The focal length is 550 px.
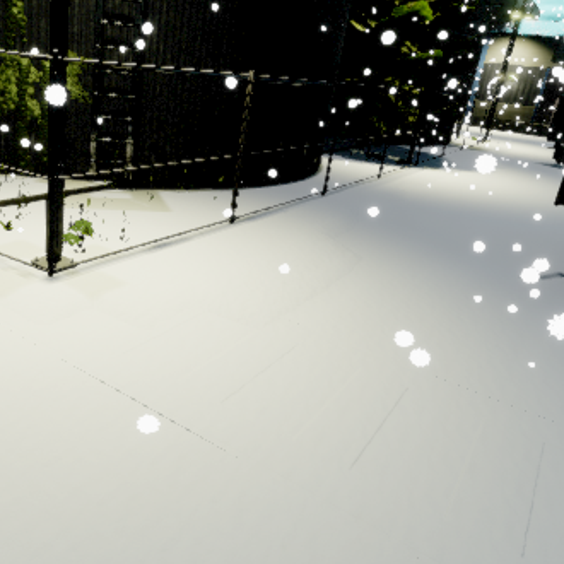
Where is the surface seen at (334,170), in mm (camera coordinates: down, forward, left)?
(-4145, 20546, -1743)

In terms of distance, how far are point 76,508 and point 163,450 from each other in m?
0.98

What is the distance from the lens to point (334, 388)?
649 cm

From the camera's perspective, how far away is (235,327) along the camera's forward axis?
746cm

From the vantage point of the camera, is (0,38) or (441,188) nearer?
(0,38)

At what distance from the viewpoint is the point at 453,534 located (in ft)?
15.7

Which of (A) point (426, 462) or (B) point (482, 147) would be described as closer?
(A) point (426, 462)

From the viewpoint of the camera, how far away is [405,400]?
6547 mm

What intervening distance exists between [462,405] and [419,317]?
243cm

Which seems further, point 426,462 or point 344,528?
point 426,462

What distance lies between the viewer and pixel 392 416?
6.20 meters

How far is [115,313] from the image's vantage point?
713 centimetres

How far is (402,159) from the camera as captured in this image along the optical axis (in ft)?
79.1

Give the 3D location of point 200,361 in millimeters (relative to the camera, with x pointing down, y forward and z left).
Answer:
(939, 6476, 1006)

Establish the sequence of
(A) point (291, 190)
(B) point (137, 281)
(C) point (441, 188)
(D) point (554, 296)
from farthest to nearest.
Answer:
(C) point (441, 188), (A) point (291, 190), (D) point (554, 296), (B) point (137, 281)

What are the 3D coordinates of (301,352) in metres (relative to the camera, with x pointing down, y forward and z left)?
(0.89, 7.15, -0.19)

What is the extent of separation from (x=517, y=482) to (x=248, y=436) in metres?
2.50

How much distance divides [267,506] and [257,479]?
0.98 ft

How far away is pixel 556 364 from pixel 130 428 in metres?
5.95

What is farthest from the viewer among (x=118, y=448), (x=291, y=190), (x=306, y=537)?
(x=291, y=190)

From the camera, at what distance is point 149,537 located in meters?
4.01

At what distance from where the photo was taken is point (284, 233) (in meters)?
11.7

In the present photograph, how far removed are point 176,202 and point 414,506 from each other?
9406 millimetres
